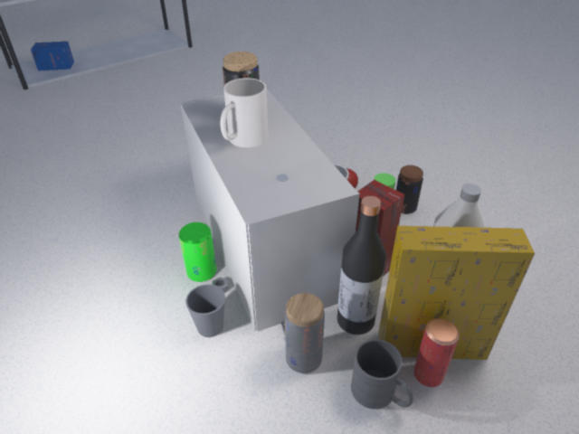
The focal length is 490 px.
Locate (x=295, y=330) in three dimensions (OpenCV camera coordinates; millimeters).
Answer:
(10, 187, 799)

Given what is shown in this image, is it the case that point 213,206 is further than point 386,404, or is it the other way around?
point 213,206

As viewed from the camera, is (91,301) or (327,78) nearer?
(91,301)

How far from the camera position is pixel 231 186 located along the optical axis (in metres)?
0.847

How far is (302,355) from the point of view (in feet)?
2.753

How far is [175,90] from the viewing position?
5.751ft

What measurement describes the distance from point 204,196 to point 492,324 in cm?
64.9

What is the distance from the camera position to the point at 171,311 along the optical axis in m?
0.991

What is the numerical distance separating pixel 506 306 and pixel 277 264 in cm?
38.7

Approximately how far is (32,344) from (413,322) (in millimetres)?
717

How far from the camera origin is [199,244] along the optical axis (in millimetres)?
977

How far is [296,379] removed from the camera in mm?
873

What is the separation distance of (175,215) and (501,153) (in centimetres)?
95.1

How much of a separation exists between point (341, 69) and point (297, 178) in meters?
1.154

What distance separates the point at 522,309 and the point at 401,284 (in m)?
0.373

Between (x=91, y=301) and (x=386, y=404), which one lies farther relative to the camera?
(x=91, y=301)

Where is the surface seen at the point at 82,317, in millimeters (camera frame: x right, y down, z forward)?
(-417, 204, 981)

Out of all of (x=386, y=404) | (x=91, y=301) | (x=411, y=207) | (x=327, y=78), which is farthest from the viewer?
(x=327, y=78)

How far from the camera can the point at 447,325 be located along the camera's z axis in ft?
2.615

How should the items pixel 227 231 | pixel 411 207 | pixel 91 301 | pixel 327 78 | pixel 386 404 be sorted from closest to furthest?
pixel 386 404 < pixel 227 231 < pixel 91 301 < pixel 411 207 < pixel 327 78

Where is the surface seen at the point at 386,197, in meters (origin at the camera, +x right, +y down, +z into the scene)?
(0.186, -0.037, 0.929)

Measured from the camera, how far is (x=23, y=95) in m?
1.734

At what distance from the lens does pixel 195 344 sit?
3.050 feet
